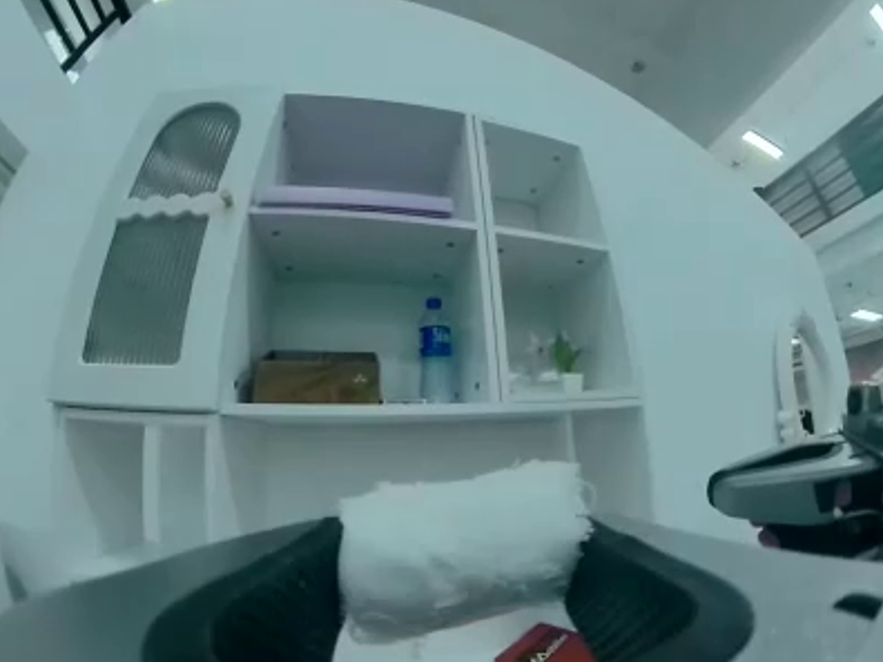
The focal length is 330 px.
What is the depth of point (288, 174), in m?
0.68
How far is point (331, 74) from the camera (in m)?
0.96
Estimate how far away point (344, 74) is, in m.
0.97
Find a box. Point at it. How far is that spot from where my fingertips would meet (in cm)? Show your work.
Where the fingertips would meet: at (480, 514), depth ≈ 11.0 cm
Box: at (288, 380), depth ≈ 48.4 cm
Forward = object depth - fingertip depth = 48.4 - 11.0 = 37.4 cm
Right of the fingertips ≈ -26.8 cm
Down from the fingertips ≈ -2.3 cm
Distance = √(forward² + right² + down²) = √(37.4² + (-26.8)² + (-2.3)²) = 46.1 cm
